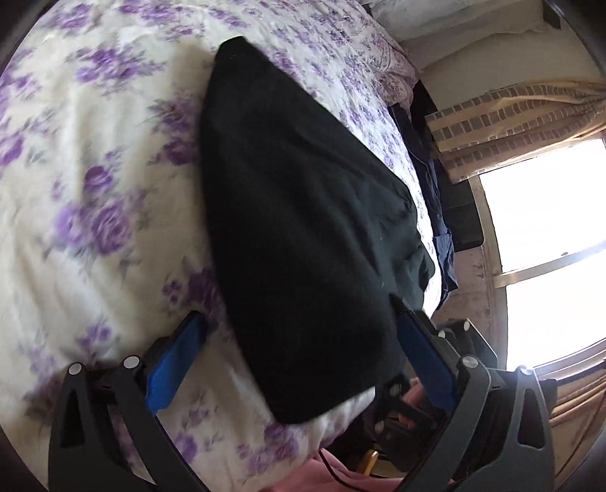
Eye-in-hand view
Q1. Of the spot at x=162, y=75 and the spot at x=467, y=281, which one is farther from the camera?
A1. The spot at x=467, y=281

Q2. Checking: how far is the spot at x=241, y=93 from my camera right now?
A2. 0.126 meters

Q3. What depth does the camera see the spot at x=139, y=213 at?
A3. 0.083 meters

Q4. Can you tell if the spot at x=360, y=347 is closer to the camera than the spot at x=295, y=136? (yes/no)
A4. Yes

